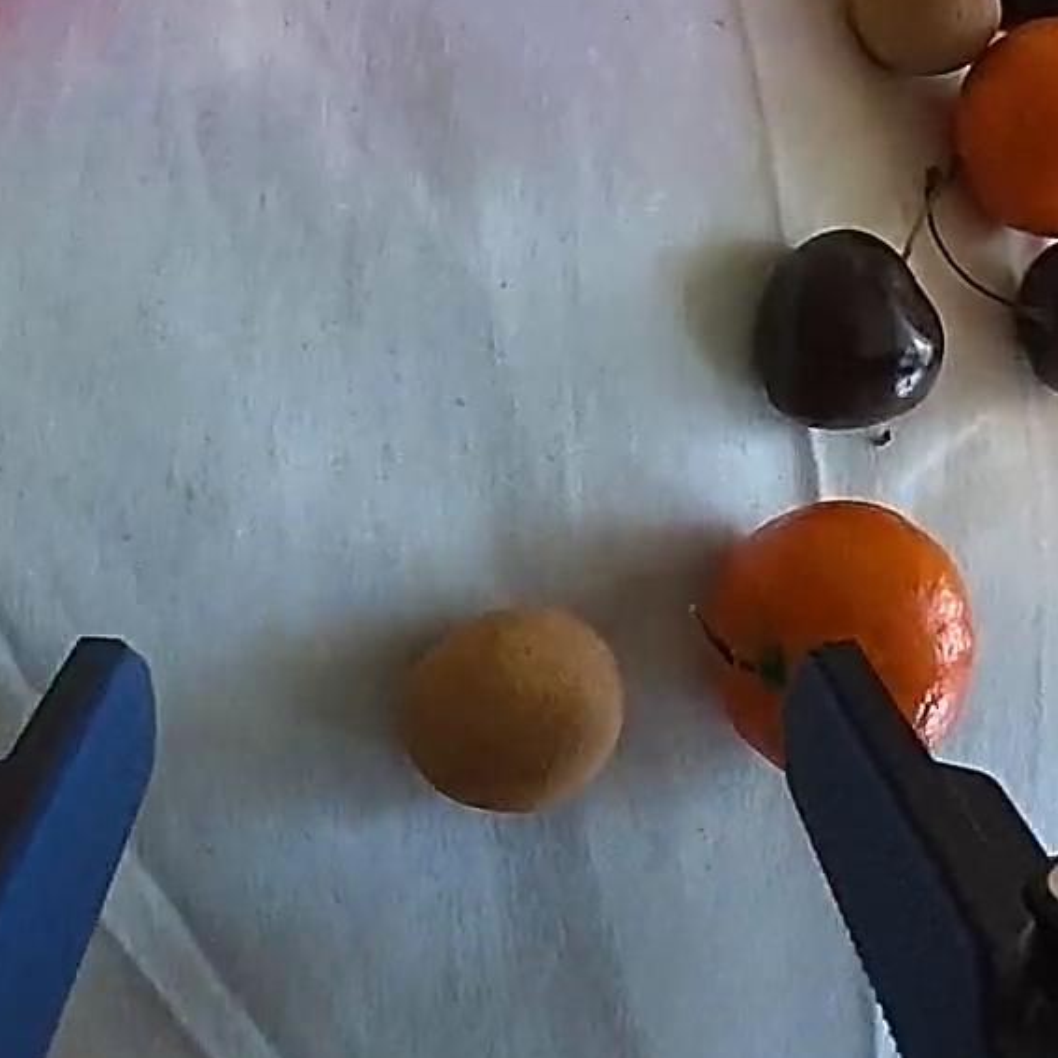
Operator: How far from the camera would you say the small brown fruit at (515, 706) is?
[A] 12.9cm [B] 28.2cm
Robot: A
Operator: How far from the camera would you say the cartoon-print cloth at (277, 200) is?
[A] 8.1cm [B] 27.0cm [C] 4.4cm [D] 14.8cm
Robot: D
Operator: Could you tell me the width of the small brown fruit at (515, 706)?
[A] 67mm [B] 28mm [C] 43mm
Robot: B
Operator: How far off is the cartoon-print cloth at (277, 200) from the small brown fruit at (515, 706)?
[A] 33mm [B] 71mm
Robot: B
